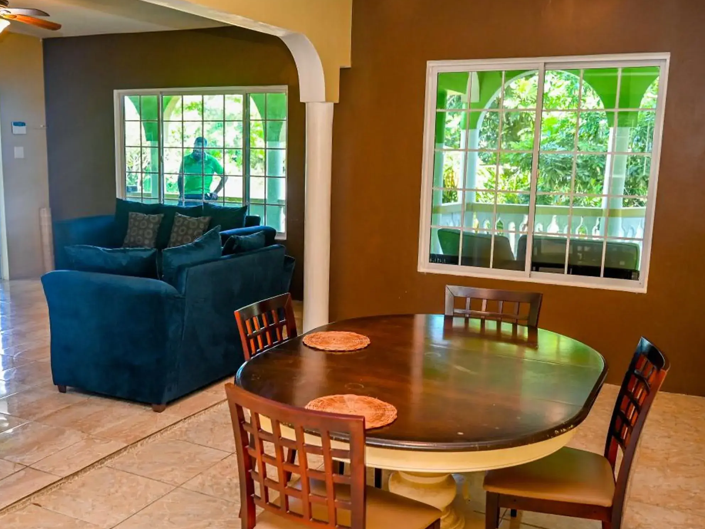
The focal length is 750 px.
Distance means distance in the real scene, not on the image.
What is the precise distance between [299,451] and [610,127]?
3851 millimetres

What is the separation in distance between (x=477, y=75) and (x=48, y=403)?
3.57 m

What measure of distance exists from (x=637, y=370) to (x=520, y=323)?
142 centimetres

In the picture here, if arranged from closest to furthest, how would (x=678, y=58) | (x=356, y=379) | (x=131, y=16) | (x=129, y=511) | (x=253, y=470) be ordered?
(x=253, y=470), (x=356, y=379), (x=129, y=511), (x=678, y=58), (x=131, y=16)

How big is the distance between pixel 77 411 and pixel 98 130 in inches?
187

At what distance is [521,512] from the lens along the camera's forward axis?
10.6 ft

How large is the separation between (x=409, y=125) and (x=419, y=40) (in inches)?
23.5

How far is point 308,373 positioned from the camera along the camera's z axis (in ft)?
8.60

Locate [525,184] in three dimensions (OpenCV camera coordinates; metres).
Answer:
(1.19, -0.55, 5.31)

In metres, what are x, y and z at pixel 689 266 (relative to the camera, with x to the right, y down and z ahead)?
(2.10, 0.01, 4.86)

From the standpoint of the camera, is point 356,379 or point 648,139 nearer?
point 356,379

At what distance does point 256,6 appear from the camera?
440 cm

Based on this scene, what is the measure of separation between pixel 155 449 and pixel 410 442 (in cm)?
211

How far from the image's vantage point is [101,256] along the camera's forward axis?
14.1ft

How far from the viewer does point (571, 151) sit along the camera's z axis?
203 inches

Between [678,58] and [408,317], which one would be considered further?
[678,58]

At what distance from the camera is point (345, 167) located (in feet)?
18.9

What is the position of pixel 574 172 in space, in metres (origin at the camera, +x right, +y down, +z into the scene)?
(1.47, -0.61, 5.15)

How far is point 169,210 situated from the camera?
7253 millimetres

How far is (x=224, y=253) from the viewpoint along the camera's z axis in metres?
4.86

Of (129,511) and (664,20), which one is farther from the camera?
(664,20)

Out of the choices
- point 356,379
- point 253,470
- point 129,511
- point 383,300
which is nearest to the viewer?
point 253,470

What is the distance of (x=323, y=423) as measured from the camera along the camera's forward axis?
185cm
